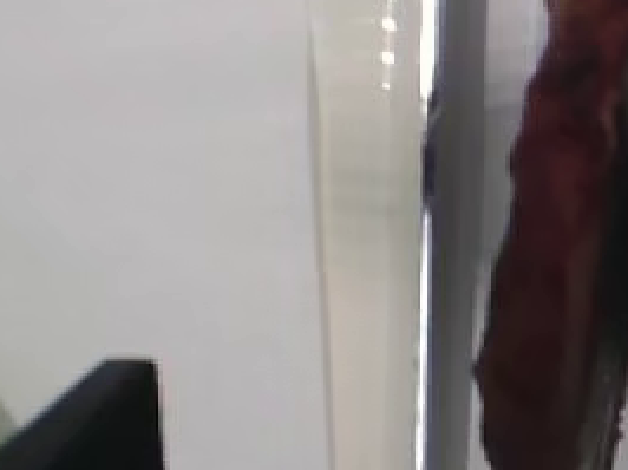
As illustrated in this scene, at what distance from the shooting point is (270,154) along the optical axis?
23.3cm

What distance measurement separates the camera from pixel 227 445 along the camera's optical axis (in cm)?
25.0

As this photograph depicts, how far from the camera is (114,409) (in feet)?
0.349

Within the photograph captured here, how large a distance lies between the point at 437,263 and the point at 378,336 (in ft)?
0.066

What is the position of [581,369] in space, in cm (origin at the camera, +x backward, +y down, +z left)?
(-13.8, 1.6, -3.2)

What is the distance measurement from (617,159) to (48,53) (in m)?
0.132

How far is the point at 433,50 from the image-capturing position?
22.2 cm

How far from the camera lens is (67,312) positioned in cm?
24.9

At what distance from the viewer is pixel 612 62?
143mm

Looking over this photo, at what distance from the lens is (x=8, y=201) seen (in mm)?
245

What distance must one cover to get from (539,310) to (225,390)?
0.400ft

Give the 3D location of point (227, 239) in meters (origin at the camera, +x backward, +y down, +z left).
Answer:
(-0.239, 0.001, 0.018)

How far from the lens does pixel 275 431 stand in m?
0.248

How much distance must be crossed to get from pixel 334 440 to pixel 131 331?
0.159 feet

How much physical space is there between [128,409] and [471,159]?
5.16 inches

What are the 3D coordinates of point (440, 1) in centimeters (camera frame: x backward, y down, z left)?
(-22.0, -4.5, -2.4)

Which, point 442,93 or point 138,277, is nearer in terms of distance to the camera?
point 442,93

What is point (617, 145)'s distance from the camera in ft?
0.470

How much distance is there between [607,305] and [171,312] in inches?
4.66
